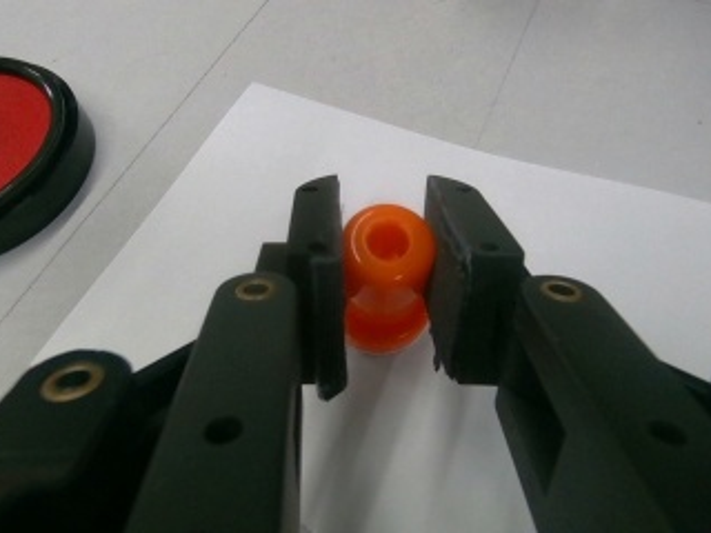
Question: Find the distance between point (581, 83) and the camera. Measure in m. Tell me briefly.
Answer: Somewhere near 0.153 m.

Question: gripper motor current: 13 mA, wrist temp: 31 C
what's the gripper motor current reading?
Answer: The gripper motor current is 13 mA.

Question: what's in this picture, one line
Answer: A dark two-fingered gripper holds a shiny orange object over a sheet of white paper, with a round red-and-black item off to the left.

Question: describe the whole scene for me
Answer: Two dark gripper jaws reach in from the bottom and close around a glossy orange piece with a round, dimpled top. Under it is a white sheet of paper on a pale grey surface with thin dark lines. Part of a round black item with a red face, maybe an ink pad, shows at the left edge.

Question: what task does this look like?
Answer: Possibly stamping on paper

